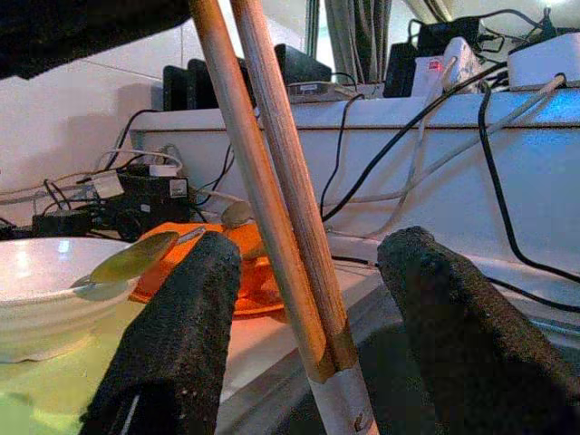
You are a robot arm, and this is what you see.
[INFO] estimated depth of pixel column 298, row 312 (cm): 9
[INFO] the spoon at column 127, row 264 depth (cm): 23
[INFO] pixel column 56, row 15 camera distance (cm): 7
